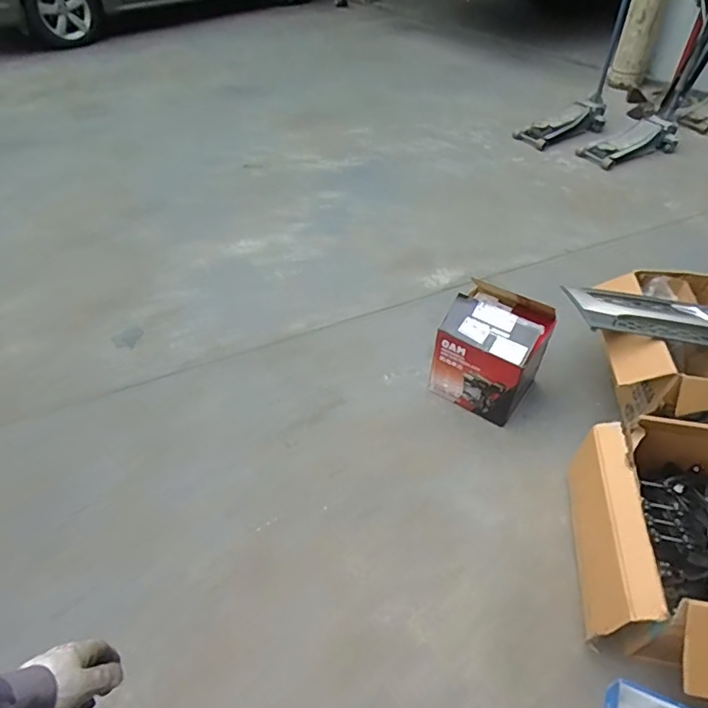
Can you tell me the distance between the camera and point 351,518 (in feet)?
5.019

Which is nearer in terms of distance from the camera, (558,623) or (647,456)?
(558,623)

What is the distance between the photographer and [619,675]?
1.191 metres

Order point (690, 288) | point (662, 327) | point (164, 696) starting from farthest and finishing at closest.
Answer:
point (690, 288) > point (662, 327) > point (164, 696)

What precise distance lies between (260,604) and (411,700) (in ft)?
1.484

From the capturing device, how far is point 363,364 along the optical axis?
6.501 feet

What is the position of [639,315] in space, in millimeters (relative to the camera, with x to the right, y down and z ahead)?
(968, -129, 1692)

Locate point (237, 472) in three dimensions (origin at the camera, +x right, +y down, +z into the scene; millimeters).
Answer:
(-389, 396, 1666)

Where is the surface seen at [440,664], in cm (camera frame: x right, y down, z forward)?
(21.6, 77.6, 125.0)

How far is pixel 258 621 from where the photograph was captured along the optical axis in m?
1.337

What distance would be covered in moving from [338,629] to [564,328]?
57.07 inches

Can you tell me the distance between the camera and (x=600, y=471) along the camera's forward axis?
139.8 centimetres

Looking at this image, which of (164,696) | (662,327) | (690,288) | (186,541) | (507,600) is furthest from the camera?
(690,288)

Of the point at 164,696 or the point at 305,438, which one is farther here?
the point at 305,438

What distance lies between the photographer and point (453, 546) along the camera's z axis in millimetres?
1475

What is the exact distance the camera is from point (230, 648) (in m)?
1.294

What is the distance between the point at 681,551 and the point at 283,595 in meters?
1.049

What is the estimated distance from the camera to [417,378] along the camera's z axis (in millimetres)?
1916

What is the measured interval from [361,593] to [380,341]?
98.1cm

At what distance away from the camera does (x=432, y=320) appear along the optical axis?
2086 mm

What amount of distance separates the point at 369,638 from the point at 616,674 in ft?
1.954

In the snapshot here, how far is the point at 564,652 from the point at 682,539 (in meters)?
0.417

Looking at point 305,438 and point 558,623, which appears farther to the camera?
point 305,438
